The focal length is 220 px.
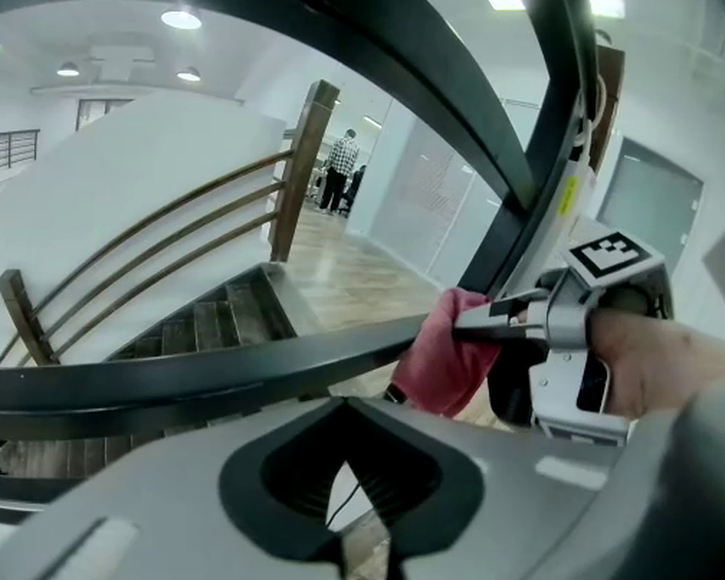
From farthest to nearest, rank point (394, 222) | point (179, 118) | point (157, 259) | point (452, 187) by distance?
1. point (394, 222)
2. point (452, 187)
3. point (157, 259)
4. point (179, 118)

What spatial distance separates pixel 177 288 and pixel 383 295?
1.504 metres

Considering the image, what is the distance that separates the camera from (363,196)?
2896mm

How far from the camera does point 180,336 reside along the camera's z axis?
1096 mm

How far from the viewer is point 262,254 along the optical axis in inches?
56.35

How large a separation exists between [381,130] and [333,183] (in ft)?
5.161

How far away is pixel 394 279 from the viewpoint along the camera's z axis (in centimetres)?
213.4

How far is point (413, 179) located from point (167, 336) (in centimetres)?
308.8

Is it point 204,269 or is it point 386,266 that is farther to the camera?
point 386,266

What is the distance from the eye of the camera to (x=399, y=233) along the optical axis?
2.928 m

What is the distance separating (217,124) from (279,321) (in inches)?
46.22

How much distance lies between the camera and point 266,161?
43.66 inches

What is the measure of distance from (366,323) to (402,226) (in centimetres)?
198.7

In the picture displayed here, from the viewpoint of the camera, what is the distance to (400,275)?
2.333 metres

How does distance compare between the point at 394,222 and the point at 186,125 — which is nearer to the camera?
the point at 186,125

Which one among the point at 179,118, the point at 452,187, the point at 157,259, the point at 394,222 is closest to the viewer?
the point at 179,118

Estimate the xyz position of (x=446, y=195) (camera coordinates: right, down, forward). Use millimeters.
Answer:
(1009, -1126, 2409)

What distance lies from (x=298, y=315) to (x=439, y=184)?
7.733ft

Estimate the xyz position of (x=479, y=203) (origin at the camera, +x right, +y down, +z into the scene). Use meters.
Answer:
(1.275, -0.932, 2.142)

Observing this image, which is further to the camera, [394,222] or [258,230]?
[394,222]

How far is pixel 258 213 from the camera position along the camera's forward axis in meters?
1.290

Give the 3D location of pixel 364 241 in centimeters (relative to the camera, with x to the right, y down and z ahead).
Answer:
(3.5, -69.9, 305.5)

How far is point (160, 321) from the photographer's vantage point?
112.6cm
